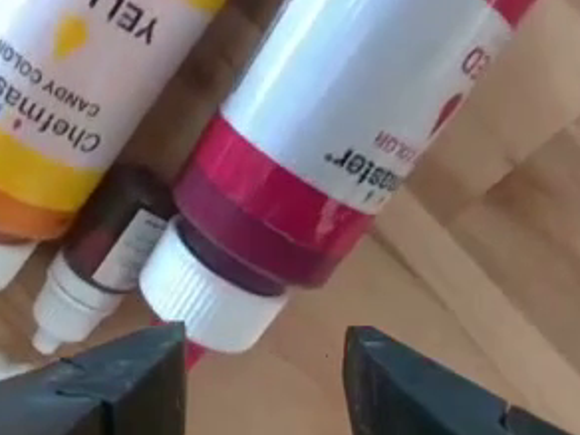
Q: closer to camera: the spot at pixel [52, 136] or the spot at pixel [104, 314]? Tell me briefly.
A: The spot at pixel [52, 136], it seems.
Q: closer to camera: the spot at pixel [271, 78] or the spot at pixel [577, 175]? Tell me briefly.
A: The spot at pixel [271, 78], it seems.
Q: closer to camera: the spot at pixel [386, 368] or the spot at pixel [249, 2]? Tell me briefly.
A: The spot at pixel [386, 368], it seems.
